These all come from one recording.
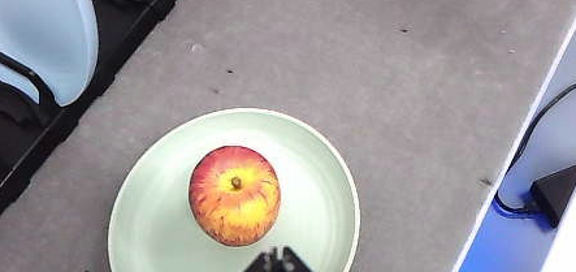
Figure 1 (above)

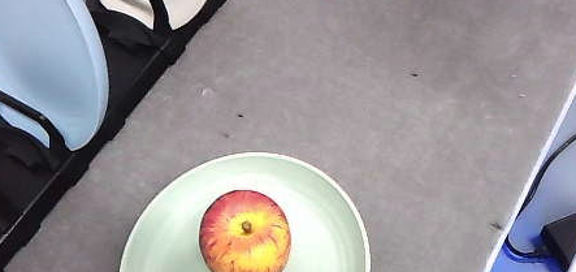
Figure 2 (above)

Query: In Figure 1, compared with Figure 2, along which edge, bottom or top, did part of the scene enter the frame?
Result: bottom
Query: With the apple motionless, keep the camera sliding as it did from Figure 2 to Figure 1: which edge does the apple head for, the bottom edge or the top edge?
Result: the top edge
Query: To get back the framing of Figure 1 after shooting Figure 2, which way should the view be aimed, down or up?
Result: down
